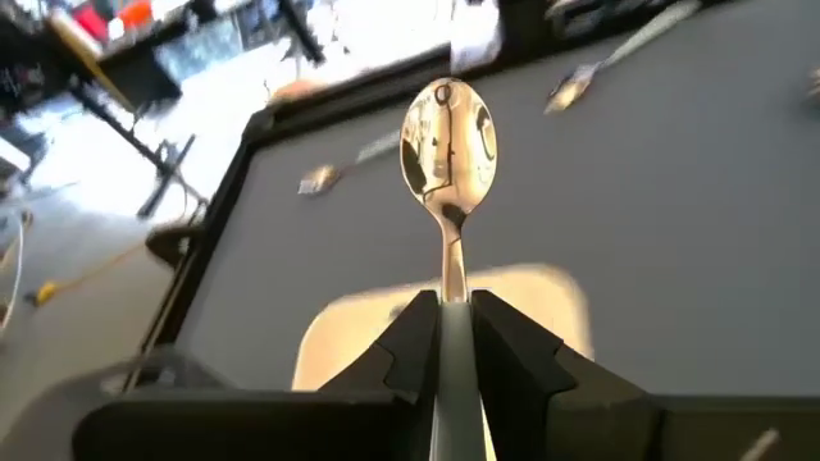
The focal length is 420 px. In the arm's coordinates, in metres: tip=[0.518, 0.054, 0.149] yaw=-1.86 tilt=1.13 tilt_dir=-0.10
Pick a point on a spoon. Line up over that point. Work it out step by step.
Spoon: at (447, 151)
Spot straight below the gripper: (545, 456)
Error right in the picture ≈ 0.008 m, ignoring height (the point only appears left of the landing spot because of the viewpoint)
Error up in the picture ≈ 0.037 m
Picture right, in the arm's axes = (cos(yaw), sin(yaw)) = (cos(-1.86), sin(-1.86)) = (-0.285, -0.958)
Picture up, in the arm's axes = (-sin(yaw), cos(yaw)) = (0.958, -0.285)
Move = error right * picture right + error up * picture up = 0.008 * (-0.285, -0.958) + 0.037 * (0.958, -0.285) = (0.033, -0.018) m
Target = tip + move = (0.518, 0.054) + (0.033, -0.018) = (0.551, 0.036) m
Distance to move = sqrt(0.033^2 + (-0.018)^2) = 0.038 m
Lined up before the move (within 0.02 m)? 0.038 >= 0.02, so no
